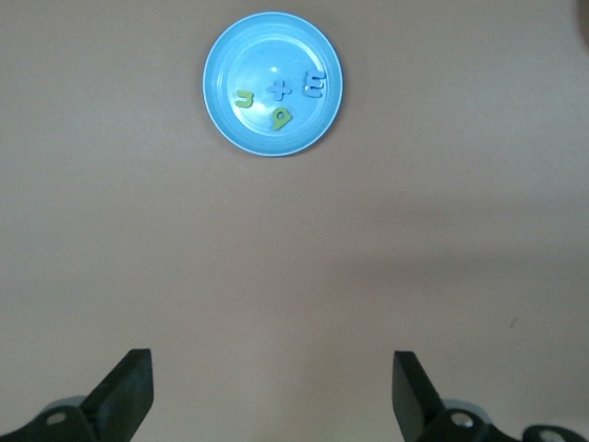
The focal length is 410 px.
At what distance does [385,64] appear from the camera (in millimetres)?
595

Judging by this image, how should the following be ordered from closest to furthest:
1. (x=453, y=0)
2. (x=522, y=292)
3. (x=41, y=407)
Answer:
(x=453, y=0), (x=522, y=292), (x=41, y=407)

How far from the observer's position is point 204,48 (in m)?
0.596

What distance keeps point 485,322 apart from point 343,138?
1.228ft

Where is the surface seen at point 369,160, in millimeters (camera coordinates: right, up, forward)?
(114, 92, 617)

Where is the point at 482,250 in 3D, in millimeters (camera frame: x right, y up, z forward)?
(295, -47, 636)

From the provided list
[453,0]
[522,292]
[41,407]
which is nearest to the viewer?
[453,0]

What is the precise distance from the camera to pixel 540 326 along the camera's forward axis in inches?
25.69

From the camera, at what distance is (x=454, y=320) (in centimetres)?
65.3

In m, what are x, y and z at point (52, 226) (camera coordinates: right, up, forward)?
(-0.382, -0.009, 0.640)

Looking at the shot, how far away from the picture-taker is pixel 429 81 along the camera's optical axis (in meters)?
0.598

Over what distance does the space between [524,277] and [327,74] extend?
1.447ft

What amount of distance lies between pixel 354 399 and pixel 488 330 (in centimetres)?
24.6

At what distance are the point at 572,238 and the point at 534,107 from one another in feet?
0.698

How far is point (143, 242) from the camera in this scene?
64.2 centimetres

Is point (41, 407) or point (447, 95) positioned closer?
point (447, 95)

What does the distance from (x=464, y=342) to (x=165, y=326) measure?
1.597 ft

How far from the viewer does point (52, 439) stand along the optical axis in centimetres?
9.7

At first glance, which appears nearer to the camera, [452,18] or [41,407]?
[452,18]

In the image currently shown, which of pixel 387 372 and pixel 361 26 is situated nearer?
pixel 361 26

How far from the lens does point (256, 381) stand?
67.5cm

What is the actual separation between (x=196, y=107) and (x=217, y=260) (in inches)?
9.26

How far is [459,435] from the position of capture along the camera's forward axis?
0.098m
